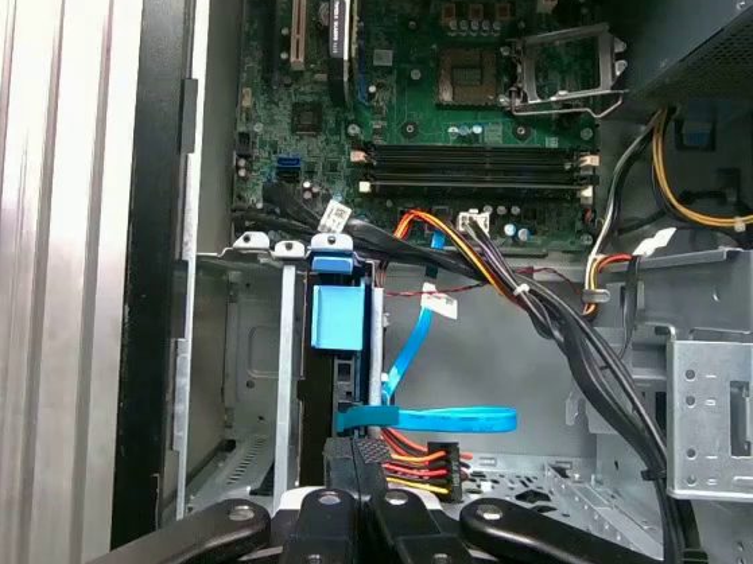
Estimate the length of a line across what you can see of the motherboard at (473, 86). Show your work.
Physical span ~ 25.1 cm
Endpoints: (241, 72), (620, 95)
Apparent span = sqrt((620 - 241)**2 + (95 - 72)**2) = 380 px
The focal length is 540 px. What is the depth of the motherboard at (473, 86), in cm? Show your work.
Distance from the camera = focal length * physical span / apparent span = 540 * 25.1 / 380 = 35.7 cm
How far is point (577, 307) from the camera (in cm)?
35.4
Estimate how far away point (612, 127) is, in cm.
36.7
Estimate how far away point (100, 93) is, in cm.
40.7
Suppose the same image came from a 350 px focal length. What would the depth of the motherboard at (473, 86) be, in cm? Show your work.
Distance from the camera = focal length * physical span / apparent span = 350 * 25.1 / 380 = 23.1 cm
